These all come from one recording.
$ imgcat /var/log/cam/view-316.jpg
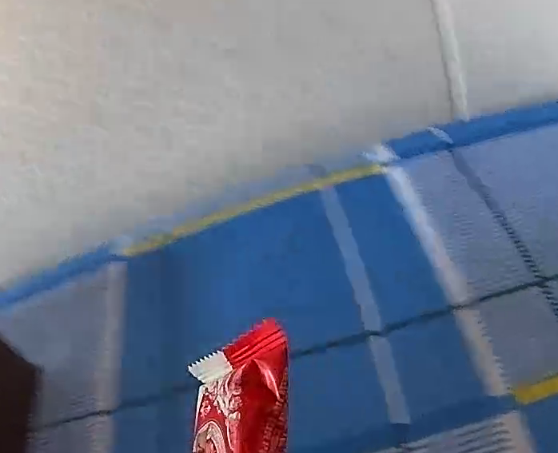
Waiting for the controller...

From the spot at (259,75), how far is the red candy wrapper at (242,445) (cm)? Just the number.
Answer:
25.3
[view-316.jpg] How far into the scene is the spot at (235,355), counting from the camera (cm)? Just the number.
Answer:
12.2
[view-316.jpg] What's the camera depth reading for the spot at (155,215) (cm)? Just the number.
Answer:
36.3
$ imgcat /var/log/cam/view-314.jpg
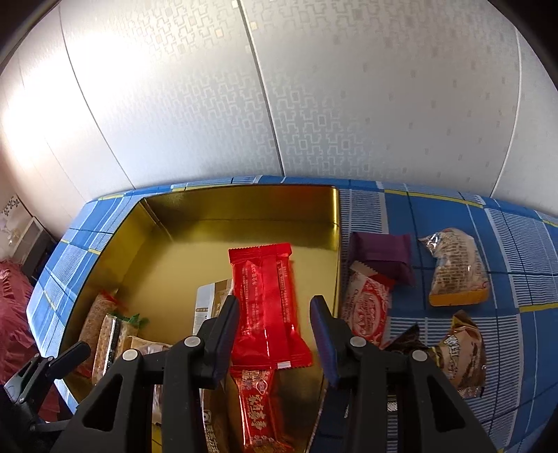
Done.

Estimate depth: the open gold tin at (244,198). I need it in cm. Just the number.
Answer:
23.4
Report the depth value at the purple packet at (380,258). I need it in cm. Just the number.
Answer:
16.2
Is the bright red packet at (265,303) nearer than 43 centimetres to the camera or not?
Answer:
yes
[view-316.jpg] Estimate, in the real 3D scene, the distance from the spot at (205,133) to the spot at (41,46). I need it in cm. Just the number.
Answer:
12.5
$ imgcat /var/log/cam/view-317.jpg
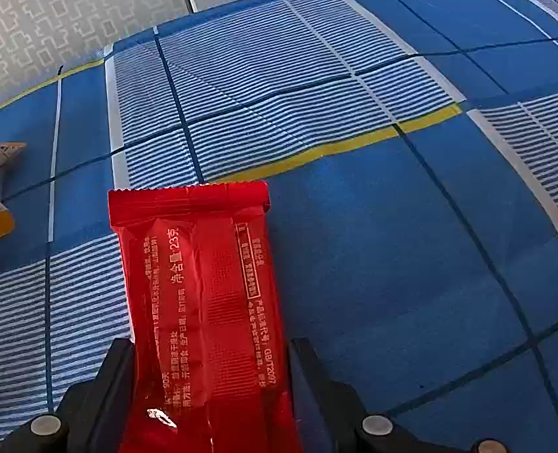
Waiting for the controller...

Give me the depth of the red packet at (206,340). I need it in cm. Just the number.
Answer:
11.6
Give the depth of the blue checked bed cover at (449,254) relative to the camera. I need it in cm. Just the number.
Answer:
14.2
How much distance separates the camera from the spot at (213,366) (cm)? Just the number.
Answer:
11.1
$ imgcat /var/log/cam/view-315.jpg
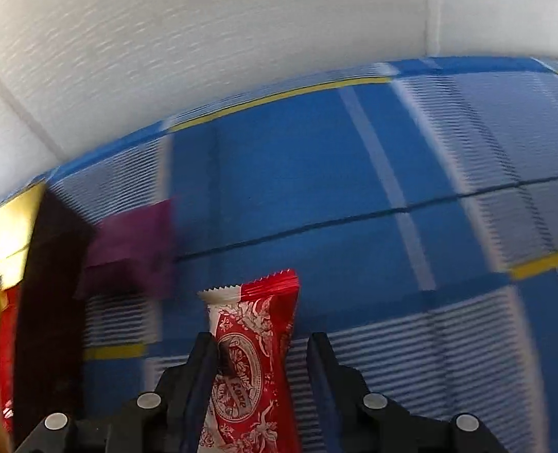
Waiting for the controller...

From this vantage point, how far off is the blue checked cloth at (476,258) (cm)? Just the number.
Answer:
12.2
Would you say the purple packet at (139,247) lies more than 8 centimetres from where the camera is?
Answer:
yes
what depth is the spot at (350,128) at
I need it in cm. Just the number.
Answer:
17.8
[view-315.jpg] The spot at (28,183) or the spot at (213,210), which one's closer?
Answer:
spot at (213,210)
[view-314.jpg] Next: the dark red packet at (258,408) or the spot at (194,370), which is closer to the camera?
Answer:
spot at (194,370)
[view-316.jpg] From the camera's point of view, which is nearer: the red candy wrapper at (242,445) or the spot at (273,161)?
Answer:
red candy wrapper at (242,445)
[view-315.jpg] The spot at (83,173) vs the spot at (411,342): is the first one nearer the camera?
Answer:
no
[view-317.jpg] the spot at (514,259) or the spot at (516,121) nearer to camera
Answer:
spot at (514,259)
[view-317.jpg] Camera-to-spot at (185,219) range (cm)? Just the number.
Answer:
14.2
